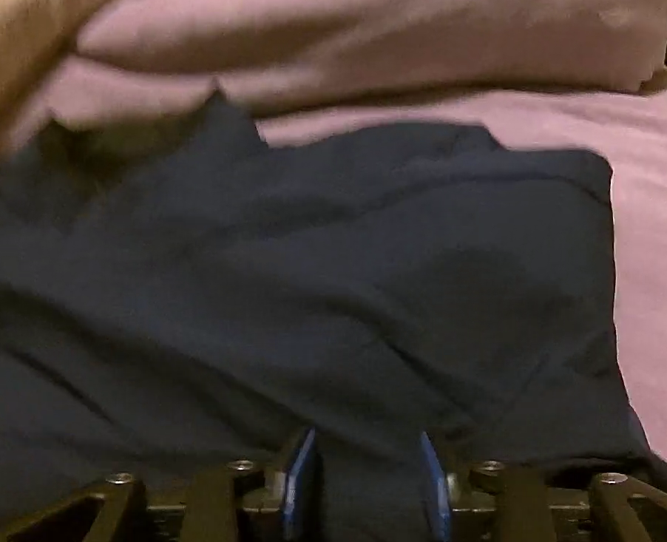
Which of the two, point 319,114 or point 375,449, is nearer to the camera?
point 375,449

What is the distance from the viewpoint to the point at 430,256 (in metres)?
0.181

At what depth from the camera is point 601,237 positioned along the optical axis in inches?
7.65

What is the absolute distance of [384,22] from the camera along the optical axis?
1.312 feet

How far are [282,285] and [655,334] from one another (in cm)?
15.7

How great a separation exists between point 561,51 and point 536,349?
0.347 meters

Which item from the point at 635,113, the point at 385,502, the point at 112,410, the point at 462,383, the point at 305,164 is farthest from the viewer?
the point at 635,113

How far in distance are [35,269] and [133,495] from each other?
0.588 feet

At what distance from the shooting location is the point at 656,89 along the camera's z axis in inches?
17.40

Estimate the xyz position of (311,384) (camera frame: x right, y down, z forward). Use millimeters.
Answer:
(-7, 33, 161)

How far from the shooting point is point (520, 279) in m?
0.170

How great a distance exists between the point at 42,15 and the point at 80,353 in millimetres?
411

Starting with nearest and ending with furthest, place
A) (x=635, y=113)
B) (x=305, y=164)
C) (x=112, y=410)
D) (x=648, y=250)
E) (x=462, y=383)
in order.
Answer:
(x=462, y=383), (x=112, y=410), (x=648, y=250), (x=305, y=164), (x=635, y=113)

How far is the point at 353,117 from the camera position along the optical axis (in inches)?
16.62

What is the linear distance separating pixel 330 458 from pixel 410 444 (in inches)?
0.82

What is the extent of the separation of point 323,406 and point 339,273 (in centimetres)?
4.9

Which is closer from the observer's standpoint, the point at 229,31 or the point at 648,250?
the point at 648,250

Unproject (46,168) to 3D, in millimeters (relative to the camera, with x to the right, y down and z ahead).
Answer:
(-207, -77, 357)

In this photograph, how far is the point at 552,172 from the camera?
8.61 inches

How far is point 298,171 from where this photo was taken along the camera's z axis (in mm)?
300

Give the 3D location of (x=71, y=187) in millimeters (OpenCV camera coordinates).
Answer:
(-180, -59, 347)

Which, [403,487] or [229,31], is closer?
[403,487]

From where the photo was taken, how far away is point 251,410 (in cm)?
16.1
